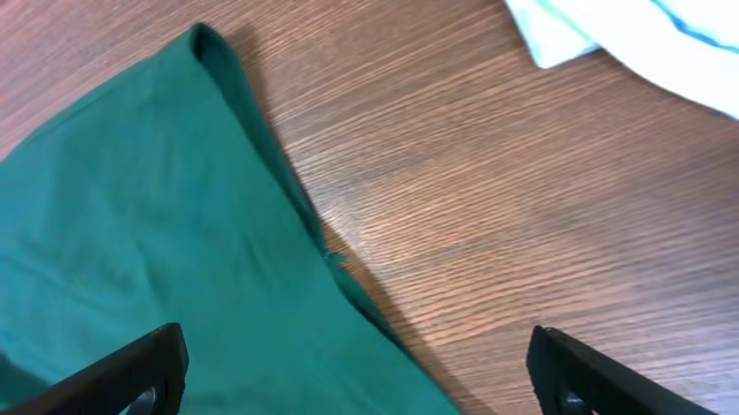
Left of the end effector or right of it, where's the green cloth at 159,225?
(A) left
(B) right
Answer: (A)
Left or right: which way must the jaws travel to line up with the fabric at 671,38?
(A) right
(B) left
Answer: (A)
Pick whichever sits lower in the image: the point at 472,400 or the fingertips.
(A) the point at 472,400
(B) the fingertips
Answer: (A)
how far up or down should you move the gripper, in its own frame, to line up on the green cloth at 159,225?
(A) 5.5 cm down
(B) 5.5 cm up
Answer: (A)
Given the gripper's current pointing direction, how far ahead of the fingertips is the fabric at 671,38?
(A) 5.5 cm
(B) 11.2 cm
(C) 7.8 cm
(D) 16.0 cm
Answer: (B)
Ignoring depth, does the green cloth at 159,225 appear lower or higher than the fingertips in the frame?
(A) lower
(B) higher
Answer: (B)
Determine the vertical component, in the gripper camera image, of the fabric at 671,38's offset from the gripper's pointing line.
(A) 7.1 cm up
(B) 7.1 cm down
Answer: (A)
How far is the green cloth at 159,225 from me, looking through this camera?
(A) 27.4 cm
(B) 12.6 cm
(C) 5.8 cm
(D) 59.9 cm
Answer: (A)
